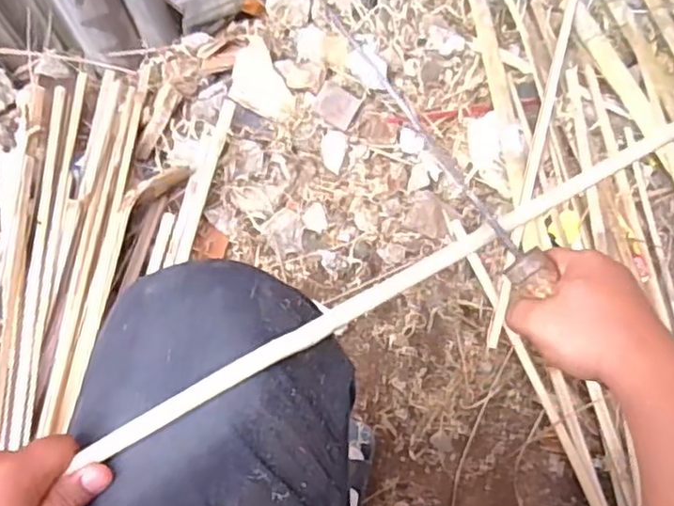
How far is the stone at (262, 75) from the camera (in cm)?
85.0
